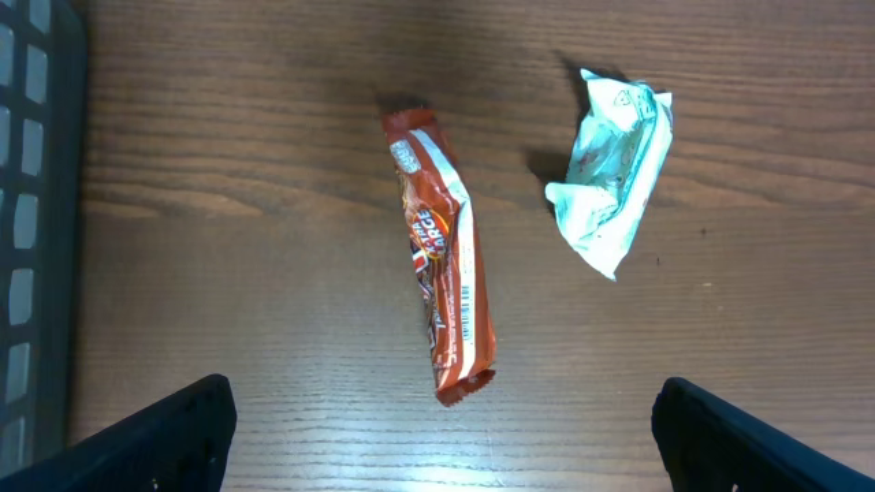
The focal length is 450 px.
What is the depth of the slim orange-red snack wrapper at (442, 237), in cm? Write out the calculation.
Actual size ≈ 16.7 cm
Edge pixels: (416, 109), (473, 390)
Apparent size = √((473 − 416)² + (390 − 109)²) = 287 px
Distance = focal length × actual size ÷ apparent size = 450 × 16.7 ÷ 287 = 26.2 cm
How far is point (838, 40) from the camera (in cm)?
31.5
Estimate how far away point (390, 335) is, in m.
0.279
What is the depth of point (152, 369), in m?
0.264
